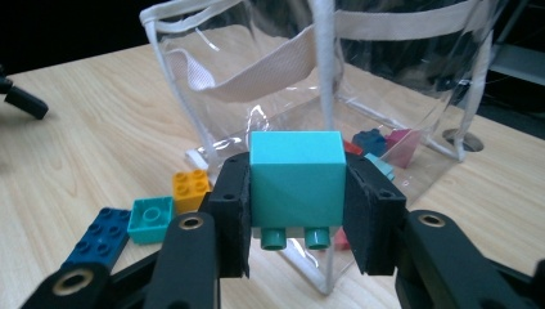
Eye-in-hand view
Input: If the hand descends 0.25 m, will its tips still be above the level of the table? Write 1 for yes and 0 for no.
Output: 0.
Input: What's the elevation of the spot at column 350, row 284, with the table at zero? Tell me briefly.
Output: It's 0.000 m up.
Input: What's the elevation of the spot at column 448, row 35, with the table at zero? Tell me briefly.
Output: Its height is 0.131 m.
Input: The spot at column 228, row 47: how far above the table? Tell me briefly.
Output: Its height is 0.122 m.
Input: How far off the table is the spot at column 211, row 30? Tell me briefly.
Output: It's 0.134 m up.
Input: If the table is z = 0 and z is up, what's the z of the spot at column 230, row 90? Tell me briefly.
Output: Its height is 0.117 m.
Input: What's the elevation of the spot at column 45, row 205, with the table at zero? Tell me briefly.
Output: Its height is 0.000 m.
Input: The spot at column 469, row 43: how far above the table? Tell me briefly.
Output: Its height is 0.128 m.
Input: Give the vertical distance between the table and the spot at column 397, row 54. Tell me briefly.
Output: Its height is 0.098 m.
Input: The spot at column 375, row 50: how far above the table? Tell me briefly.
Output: Its height is 0.100 m.
